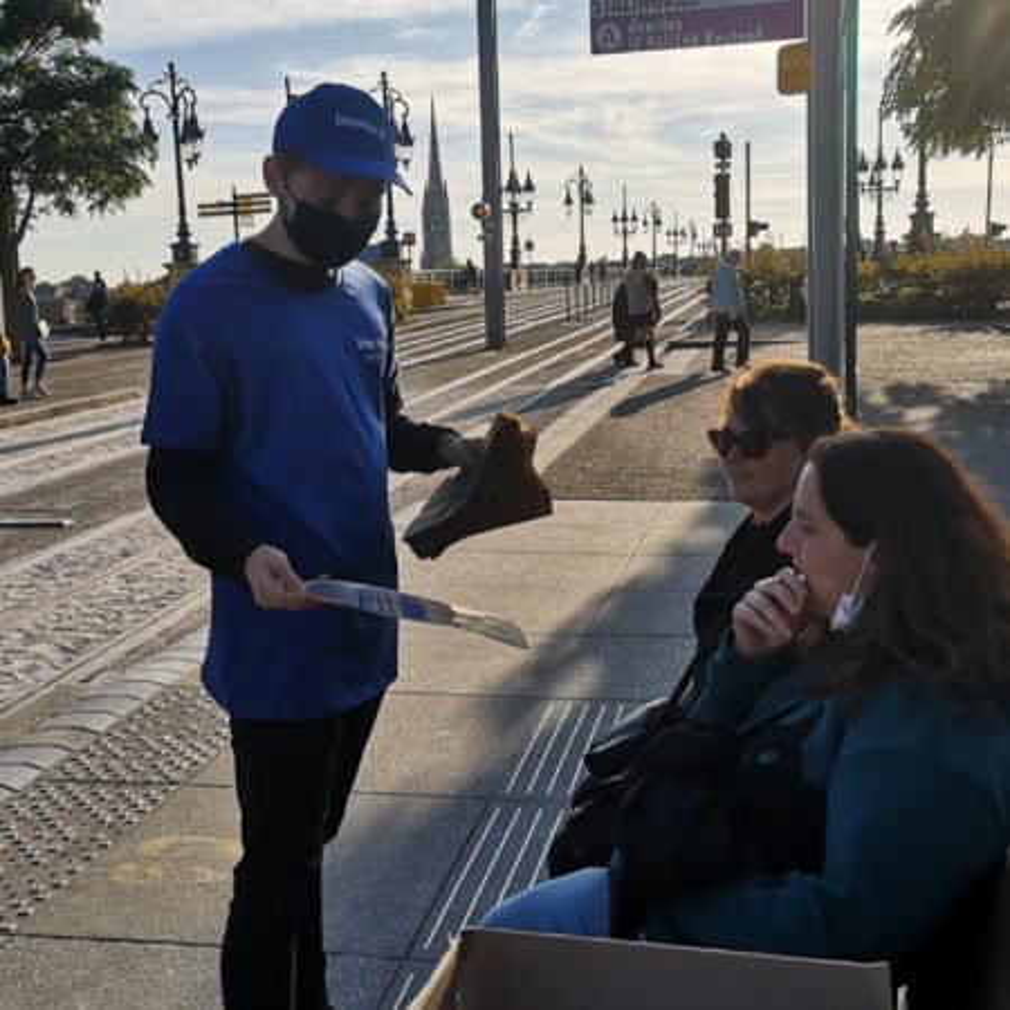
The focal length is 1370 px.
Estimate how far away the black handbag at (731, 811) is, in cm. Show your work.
Edges: (814, 716), (615, 936)
Actual span ≈ 40.4 cm
Span in the image = √((814 − 615)² + (936 − 716)²) = 297 px
Depth = focal length × actual span ÷ span in the image = 1370 × 40.4 ÷ 297 = 186.4 cm
